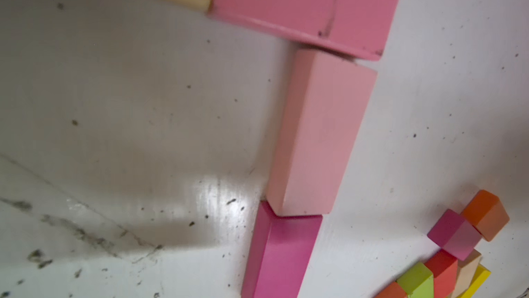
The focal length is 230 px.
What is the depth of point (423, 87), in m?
0.12
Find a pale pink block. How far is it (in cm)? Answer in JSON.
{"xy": [331, 85], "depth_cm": 8.2}
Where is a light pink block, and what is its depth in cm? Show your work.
Location: (333, 11)
Endpoints: (212, 16), (393, 16)
Span in pixels = 393 - 212 = 181 px
True span ≈ 5.9 cm
Distance from the camera = focal length × true span / span in pixels = 230 × 5.9 / 181 = 7.5 cm
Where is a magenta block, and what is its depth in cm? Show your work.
Location: (454, 234)
Endpoints: (444, 249), (466, 220)
Span in pixels = √((466 - 444)² + (249 - 220)²) = 36 px
True span ≈ 2.8 cm
Distance from the camera = focal length × true span / span in pixels = 230 × 2.8 / 36 = 17.9 cm
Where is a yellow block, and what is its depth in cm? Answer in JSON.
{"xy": [481, 273], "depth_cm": 27.1}
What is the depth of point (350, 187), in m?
0.13
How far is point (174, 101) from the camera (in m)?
0.08
